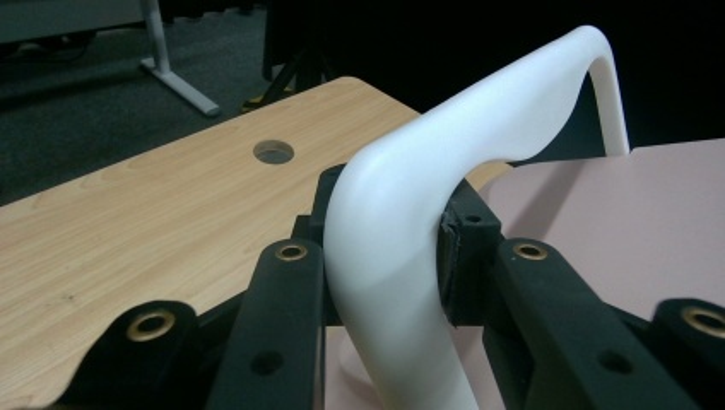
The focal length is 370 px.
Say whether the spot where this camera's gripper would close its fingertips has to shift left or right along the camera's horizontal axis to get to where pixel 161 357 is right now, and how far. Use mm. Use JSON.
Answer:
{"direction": "left", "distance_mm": 34}

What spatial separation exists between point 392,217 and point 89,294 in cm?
31.6

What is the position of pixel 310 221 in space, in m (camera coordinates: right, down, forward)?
(-0.012, 0.004, 0.088)

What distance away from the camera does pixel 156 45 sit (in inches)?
61.36

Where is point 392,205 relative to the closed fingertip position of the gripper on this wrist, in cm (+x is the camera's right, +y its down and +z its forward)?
(0.2, 0.5, -2.7)

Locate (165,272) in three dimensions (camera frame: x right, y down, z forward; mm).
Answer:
(-171, 58, 320)

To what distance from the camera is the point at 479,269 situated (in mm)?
82

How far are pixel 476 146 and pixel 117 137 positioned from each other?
1.598 metres

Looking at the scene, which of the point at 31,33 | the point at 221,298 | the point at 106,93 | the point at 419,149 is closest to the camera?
the point at 419,149

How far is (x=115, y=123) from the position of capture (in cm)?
141.9

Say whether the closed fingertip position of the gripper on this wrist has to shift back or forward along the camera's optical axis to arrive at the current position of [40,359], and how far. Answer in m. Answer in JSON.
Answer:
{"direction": "forward", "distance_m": 0.148}

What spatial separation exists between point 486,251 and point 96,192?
0.409 m

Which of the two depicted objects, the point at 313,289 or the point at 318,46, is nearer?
the point at 313,289

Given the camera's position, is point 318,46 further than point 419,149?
Yes

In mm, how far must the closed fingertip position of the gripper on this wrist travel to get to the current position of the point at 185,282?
271

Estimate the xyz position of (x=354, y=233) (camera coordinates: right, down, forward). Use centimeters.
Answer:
(-0.2, 0.6, 8.0)

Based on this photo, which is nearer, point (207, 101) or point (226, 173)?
point (226, 173)

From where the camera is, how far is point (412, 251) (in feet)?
0.278

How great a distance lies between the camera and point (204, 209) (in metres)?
0.378

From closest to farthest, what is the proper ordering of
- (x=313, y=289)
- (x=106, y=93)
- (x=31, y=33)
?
(x=313, y=289)
(x=31, y=33)
(x=106, y=93)

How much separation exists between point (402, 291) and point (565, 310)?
0.114 ft

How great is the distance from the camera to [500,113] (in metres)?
0.107

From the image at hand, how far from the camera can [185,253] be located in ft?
1.105

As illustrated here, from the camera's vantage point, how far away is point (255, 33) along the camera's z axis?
7.273 ft

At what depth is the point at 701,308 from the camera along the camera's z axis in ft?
0.201

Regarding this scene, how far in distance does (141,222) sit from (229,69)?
1.727m
